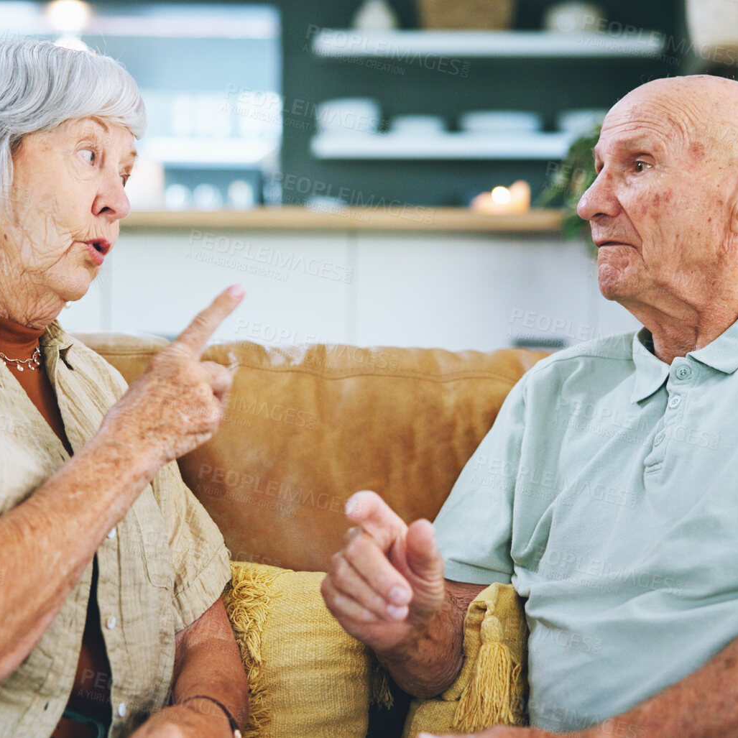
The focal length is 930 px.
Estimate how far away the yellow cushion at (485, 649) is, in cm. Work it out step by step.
Edges: (490, 584), (489, 727)
Physical span ~ 18.0 cm
Apparent span = sqrt((490 - 489)**2 + (727 - 584)**2) = 143 px
Distance from the camera = focal length * physical span / apparent span = 930 * 18.0 / 143 = 117.1 cm
